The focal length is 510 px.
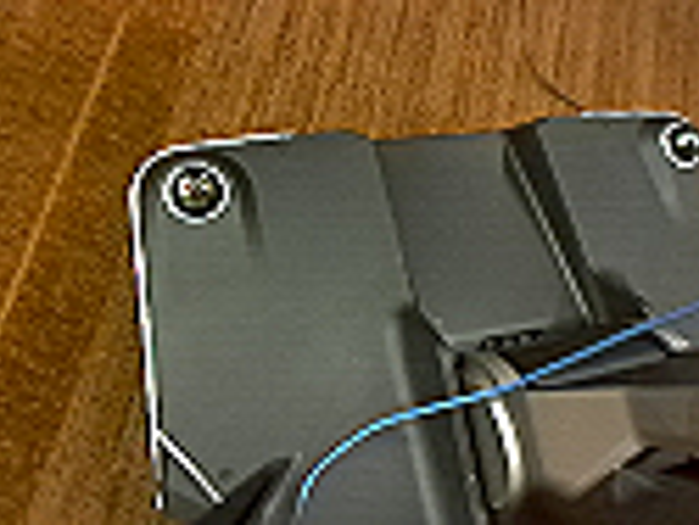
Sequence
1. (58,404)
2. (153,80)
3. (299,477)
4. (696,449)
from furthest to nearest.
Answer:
(153,80) → (58,404) → (299,477) → (696,449)

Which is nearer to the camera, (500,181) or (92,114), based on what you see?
(500,181)

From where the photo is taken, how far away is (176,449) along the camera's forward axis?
0.39 metres

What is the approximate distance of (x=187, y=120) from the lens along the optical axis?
2.449 feet

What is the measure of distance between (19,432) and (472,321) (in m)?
0.56

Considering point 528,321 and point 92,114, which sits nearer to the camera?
point 528,321

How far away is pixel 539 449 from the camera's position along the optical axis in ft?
1.07

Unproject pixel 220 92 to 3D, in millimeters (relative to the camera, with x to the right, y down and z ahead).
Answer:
(-190, -254, 765)

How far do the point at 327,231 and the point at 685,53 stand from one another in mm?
991

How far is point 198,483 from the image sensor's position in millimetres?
383

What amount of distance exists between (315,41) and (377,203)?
456mm

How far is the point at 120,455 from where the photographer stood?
2.131 ft

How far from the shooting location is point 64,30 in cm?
72.7

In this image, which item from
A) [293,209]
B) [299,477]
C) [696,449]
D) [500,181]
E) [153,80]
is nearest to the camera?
[696,449]

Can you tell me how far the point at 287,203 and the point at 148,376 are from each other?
0.609 ft

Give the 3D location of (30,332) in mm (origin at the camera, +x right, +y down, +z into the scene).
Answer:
(-399, 88, 657)

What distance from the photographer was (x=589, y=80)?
0.94 metres

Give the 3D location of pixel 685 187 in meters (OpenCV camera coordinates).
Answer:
(0.386, -0.087, 0.565)

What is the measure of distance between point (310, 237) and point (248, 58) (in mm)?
450

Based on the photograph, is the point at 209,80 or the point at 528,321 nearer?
the point at 528,321

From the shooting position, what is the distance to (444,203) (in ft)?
1.75

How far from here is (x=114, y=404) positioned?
66.0cm

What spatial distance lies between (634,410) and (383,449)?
0.19m
